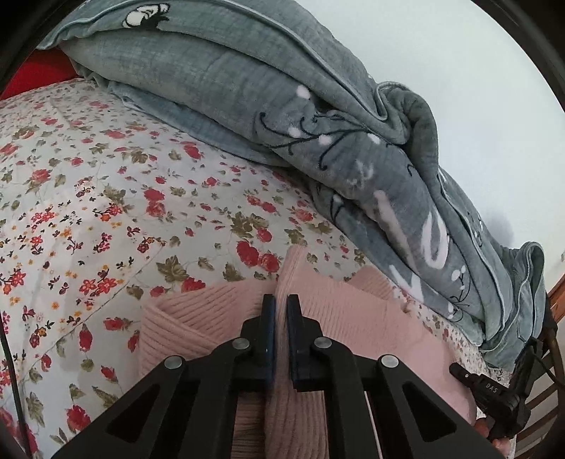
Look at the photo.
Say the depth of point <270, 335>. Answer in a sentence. Its depth is about 8.2 cm.
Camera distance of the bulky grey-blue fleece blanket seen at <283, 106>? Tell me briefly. Somewhere near 20.2 cm.
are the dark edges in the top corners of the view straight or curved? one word curved
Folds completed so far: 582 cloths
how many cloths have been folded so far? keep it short 582 cloths
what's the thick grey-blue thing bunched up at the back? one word blanket
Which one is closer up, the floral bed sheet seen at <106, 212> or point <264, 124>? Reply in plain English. The floral bed sheet seen at <106, 212>, by the look of it.
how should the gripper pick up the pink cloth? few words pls pinch a fold, lift slowly
